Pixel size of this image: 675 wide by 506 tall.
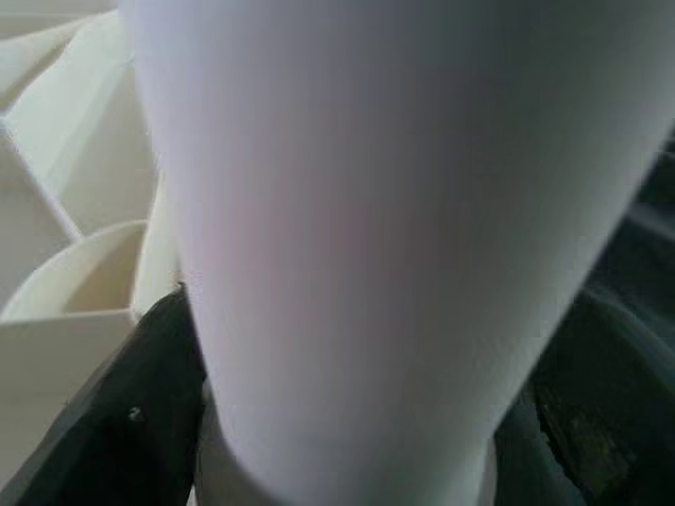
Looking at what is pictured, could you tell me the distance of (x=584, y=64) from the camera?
37 millimetres

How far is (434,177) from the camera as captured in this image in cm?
4.1

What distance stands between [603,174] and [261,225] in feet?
0.120

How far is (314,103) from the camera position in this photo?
3.9 centimetres

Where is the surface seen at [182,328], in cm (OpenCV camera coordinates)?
(-2.5, 1.3, 6.9)

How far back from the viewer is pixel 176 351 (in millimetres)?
66

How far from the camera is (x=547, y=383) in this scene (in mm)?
70

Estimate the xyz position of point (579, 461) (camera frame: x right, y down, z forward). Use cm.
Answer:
(3.6, 3.2, 6.3)

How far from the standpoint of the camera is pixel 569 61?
37mm

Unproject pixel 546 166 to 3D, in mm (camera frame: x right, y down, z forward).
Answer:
(20, -8, 41)

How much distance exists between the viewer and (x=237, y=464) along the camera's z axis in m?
0.063

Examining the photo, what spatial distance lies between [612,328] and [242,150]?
0.190ft

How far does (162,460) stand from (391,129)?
0.056m

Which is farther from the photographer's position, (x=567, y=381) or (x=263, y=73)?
(x=567, y=381)

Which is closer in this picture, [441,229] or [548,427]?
[441,229]

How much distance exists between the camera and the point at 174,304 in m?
0.074

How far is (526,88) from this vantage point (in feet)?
0.123
